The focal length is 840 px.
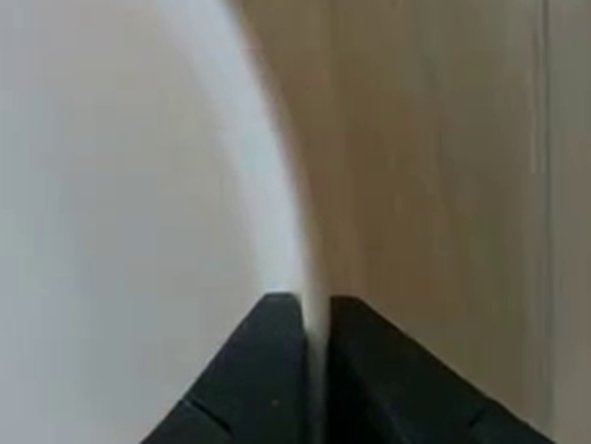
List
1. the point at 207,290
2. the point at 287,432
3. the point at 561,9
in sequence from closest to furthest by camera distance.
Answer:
the point at 287,432
the point at 207,290
the point at 561,9

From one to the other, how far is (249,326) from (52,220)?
6.1cm

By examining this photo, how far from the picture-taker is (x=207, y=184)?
128mm

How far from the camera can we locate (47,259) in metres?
0.14

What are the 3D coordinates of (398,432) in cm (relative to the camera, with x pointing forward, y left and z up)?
(7.2, -0.9, -1.8)

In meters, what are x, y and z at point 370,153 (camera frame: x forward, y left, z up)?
(0.280, -0.024, 0.023)

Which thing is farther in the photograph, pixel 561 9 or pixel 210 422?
pixel 561 9

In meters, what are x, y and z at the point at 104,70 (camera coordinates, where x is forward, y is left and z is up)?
(0.136, 0.032, 0.025)

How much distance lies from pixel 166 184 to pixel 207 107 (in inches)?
0.57

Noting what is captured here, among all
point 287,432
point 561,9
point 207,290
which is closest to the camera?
point 287,432

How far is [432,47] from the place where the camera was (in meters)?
0.28

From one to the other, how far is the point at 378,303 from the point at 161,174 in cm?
15.9

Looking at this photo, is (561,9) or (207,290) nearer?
(207,290)

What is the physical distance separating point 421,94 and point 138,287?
167 mm

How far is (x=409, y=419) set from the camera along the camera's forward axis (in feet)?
0.24

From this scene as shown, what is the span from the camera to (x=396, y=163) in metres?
0.28

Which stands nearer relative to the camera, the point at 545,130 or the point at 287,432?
the point at 287,432

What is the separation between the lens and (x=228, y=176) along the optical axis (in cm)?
12.6

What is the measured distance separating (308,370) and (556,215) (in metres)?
0.20

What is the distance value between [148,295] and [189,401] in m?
0.06

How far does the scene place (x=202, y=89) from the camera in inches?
4.97

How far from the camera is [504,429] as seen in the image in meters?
0.07

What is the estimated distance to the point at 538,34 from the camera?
271 millimetres
